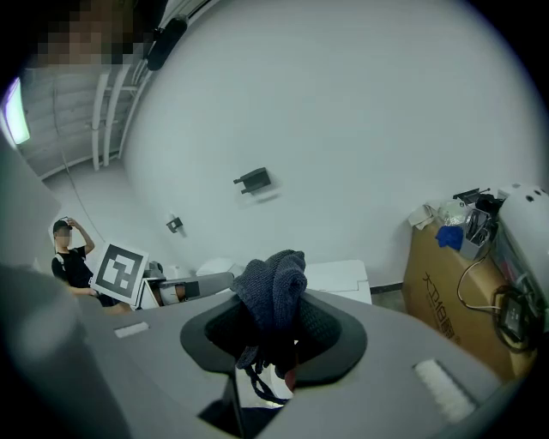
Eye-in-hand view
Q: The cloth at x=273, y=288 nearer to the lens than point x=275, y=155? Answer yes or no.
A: Yes
